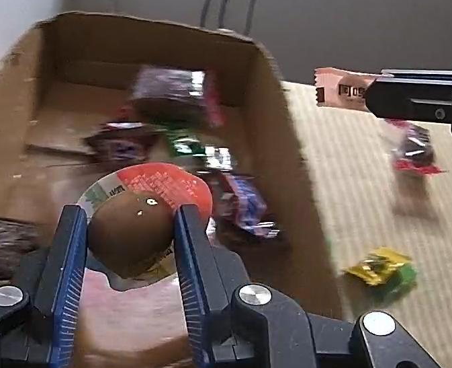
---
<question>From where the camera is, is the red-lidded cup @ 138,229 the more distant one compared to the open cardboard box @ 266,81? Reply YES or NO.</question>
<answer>NO</answer>
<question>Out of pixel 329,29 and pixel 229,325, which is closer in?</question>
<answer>Pixel 229,325</answer>
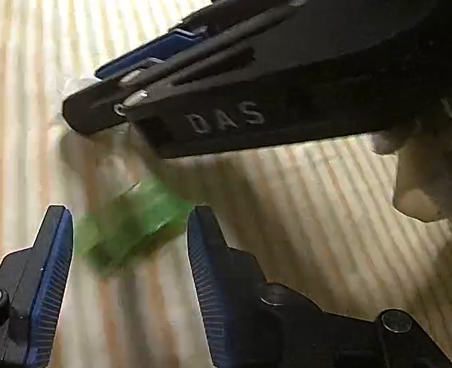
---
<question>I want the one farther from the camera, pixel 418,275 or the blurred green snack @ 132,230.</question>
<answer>Pixel 418,275</answer>
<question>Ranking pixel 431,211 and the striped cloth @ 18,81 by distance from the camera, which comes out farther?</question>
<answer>The striped cloth @ 18,81</answer>
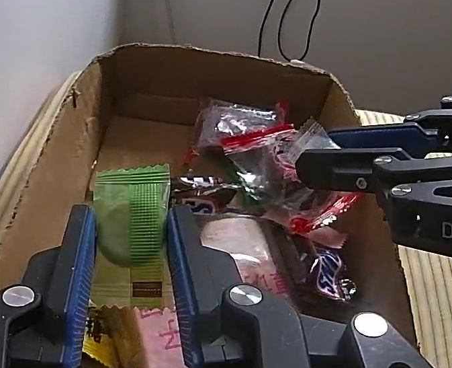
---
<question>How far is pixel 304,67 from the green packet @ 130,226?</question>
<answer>20.2 cm</answer>
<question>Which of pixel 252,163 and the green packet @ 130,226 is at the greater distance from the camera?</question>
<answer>Pixel 252,163</answer>
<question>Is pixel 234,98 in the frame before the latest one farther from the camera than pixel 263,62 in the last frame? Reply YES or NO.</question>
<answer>NO</answer>
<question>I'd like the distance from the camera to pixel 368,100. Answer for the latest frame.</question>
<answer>73.0 cm</answer>
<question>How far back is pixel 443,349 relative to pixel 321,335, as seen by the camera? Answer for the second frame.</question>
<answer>8.9 cm</answer>
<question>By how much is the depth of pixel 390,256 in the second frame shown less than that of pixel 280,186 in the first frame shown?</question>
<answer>5.9 cm</answer>
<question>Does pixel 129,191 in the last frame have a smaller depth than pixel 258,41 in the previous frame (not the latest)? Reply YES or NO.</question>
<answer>NO</answer>
